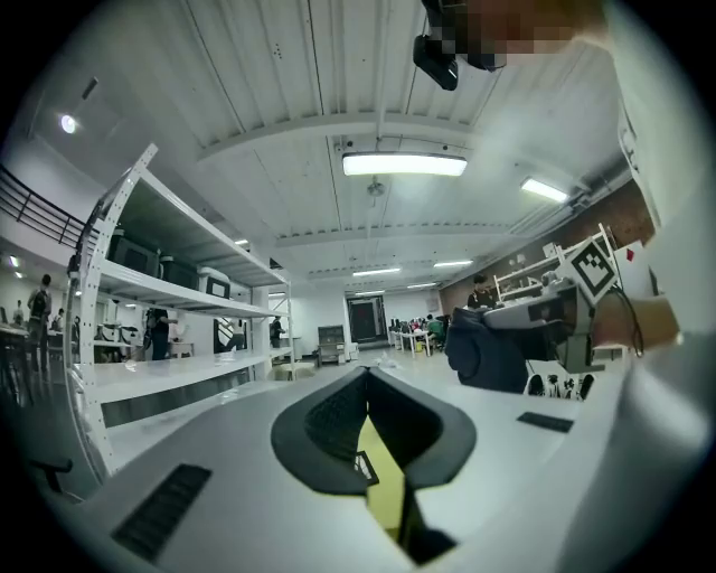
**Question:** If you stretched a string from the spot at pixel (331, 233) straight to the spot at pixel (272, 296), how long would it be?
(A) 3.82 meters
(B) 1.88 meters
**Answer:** A

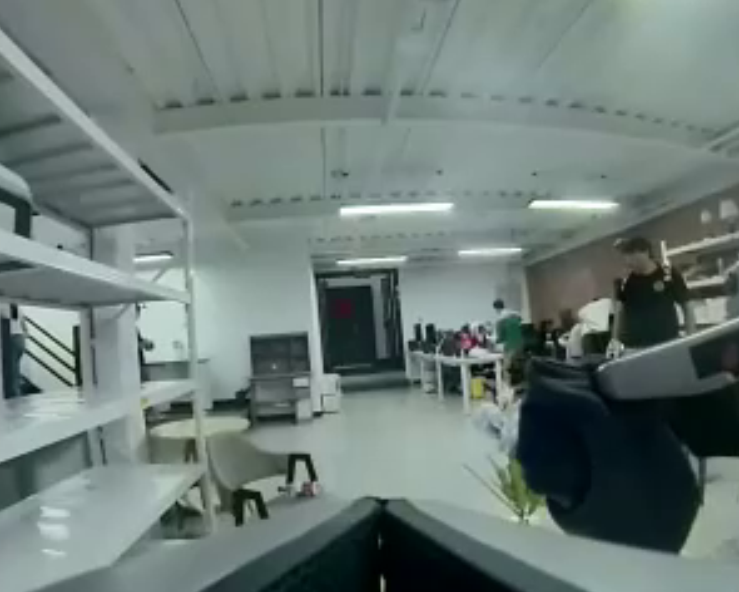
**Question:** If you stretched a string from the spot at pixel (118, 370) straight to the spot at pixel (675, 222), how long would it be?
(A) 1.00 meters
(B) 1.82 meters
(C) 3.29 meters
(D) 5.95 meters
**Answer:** D

